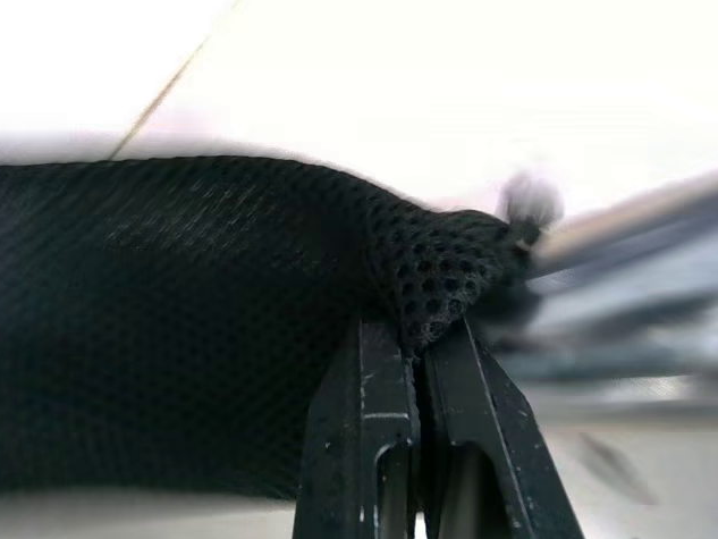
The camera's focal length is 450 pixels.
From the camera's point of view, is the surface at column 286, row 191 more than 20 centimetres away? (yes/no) no
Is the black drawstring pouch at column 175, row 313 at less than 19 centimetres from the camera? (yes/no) yes
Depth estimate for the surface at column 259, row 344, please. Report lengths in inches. 4
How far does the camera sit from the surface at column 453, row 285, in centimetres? 7
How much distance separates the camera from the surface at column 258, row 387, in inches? 4
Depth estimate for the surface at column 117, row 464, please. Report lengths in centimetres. 12
